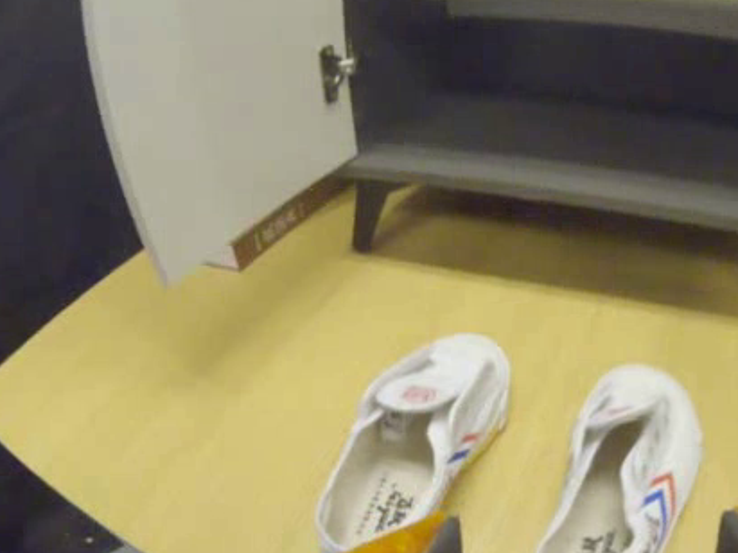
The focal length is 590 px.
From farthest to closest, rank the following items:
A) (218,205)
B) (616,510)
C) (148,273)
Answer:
(148,273) > (218,205) > (616,510)

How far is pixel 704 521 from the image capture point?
284mm

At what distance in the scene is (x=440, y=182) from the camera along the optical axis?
0.515 m

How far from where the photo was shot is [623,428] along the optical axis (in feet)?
1.038

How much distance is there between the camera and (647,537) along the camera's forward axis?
0.792ft

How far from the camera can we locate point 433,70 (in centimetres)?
68.1

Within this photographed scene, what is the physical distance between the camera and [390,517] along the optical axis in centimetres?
32.1

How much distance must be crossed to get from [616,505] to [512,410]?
0.129 meters

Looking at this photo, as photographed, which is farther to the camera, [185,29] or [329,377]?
[329,377]

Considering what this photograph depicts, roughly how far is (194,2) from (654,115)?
1.723ft

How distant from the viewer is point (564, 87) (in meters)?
0.673

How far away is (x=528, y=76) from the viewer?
690mm

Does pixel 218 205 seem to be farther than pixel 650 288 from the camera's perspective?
No

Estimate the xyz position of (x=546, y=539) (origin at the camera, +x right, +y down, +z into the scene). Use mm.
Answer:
(85, 159, 264)

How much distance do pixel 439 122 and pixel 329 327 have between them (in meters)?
0.291

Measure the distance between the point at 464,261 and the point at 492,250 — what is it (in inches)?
1.47

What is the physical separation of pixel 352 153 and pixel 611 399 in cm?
36.8

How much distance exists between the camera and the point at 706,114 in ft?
1.926

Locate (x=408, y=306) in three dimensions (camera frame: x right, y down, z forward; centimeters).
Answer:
(3.8, 3.2, 54.8)

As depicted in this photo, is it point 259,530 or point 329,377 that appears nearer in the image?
point 259,530

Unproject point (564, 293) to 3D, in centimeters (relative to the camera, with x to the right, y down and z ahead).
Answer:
(18.6, 1.8, 52.3)

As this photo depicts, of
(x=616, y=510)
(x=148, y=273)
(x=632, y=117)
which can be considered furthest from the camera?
(x=148, y=273)

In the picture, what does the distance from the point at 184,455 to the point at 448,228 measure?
406mm
